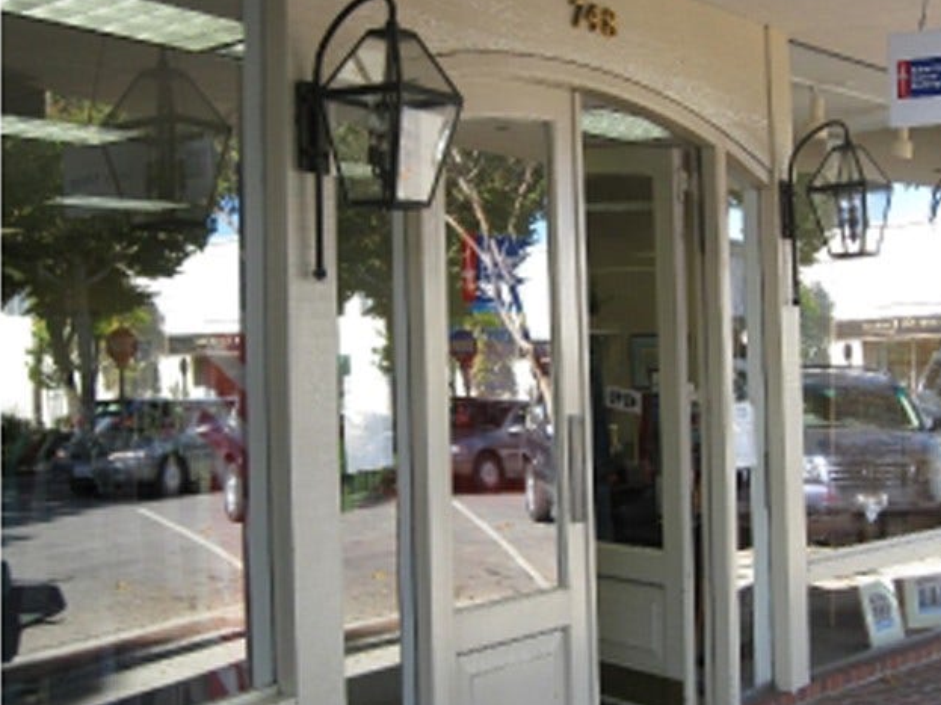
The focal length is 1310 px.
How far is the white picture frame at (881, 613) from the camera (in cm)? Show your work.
Edges: (873, 579), (887, 646)
Physical size ≈ 36.5 cm
Size in the image = sqrt((887 - 873)^2 + (646 - 579)^2) = 68 px
Distance from the camera = focal length * physical size / size in the image = 1310 * 36.5 / 68 = 703.2 cm
